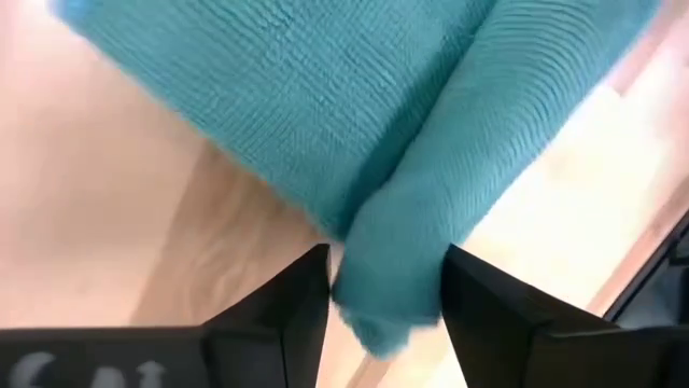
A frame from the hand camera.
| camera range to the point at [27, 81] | 80 mm |
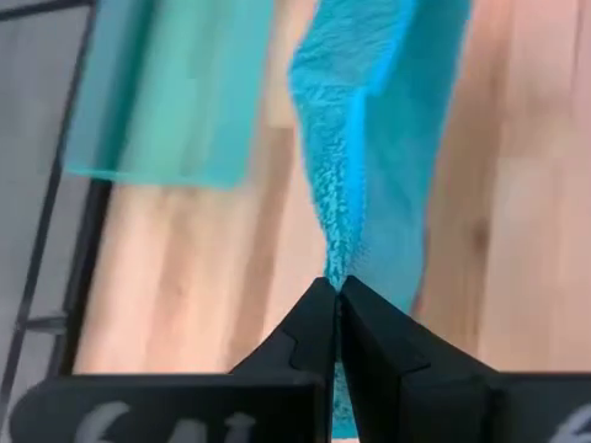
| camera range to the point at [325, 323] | 76 mm |
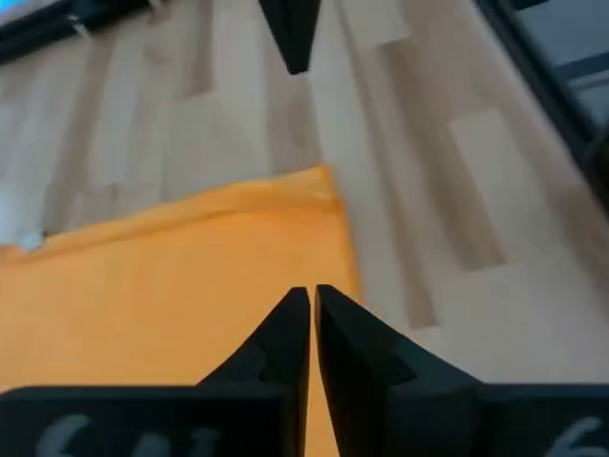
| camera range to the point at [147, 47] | 436 mm |
